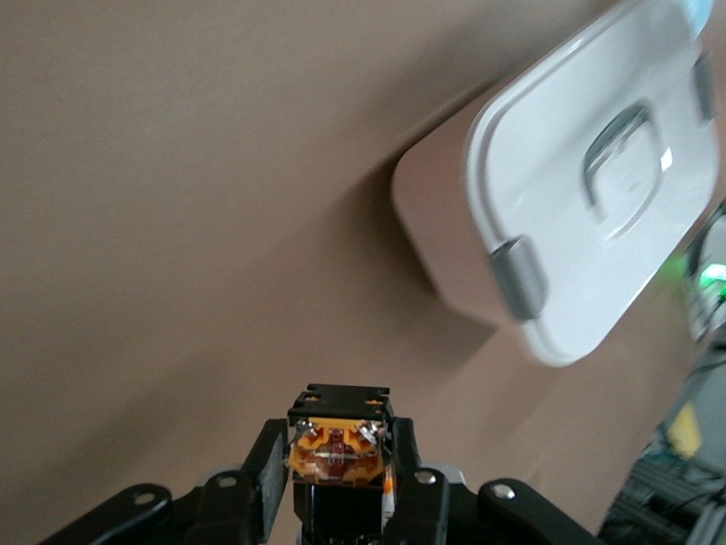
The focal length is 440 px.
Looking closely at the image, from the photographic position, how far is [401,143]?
448mm

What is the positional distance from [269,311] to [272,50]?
0.223m

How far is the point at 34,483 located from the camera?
12.29 inches

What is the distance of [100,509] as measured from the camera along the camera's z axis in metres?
0.105

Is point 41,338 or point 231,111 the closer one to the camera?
point 41,338

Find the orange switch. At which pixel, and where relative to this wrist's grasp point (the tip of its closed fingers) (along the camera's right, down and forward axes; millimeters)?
[342, 445], offset (2, -8, -23)

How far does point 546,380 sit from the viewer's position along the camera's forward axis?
63.0 centimetres

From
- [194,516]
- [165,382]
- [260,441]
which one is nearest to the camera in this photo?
[194,516]

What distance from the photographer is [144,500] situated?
0.350ft

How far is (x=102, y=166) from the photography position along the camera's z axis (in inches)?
12.29

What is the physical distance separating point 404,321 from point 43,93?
35.9cm

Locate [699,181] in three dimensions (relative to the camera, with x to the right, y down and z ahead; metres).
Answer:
(0.357, -0.103, 0.467)

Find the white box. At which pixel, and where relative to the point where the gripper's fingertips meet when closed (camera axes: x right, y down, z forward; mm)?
(590,158), offset (195, -160, 196)

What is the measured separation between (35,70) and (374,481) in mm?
331

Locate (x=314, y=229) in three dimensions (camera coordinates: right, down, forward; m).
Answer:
(-0.048, -0.044, 0.407)

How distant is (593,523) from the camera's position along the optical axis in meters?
0.756

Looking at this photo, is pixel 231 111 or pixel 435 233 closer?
pixel 231 111

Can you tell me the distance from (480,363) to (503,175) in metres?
0.305

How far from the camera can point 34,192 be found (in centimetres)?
29.3
